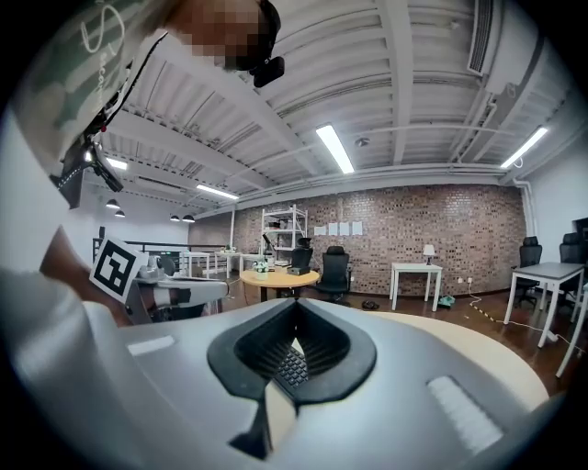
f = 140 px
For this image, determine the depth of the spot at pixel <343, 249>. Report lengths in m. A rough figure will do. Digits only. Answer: 2.5
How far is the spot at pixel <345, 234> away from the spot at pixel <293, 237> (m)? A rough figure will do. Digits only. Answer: 1.2
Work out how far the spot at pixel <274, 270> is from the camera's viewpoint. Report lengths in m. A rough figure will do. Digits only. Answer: 1.8
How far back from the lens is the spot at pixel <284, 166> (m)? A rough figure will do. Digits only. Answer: 3.1
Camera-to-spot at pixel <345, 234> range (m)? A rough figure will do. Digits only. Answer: 3.0
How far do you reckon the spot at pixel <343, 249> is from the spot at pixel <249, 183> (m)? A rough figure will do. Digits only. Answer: 2.7
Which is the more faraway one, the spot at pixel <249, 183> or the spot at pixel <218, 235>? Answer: spot at pixel <218, 235>
